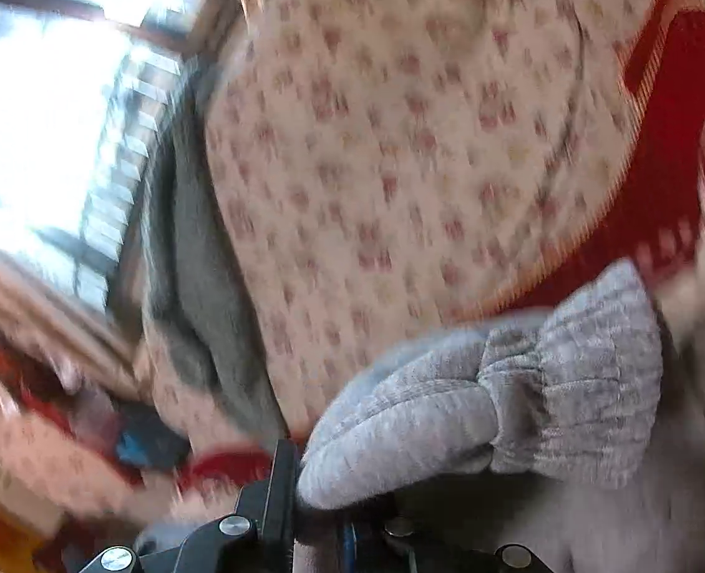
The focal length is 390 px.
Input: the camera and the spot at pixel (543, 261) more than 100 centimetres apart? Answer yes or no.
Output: no
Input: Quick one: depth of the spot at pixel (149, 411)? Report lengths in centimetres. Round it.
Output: 122
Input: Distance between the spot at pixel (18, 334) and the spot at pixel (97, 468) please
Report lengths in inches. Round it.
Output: 28
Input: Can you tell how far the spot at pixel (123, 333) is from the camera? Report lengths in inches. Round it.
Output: 45
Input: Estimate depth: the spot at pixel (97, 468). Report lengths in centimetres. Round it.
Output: 132
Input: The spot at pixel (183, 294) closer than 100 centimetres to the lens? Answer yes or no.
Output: yes
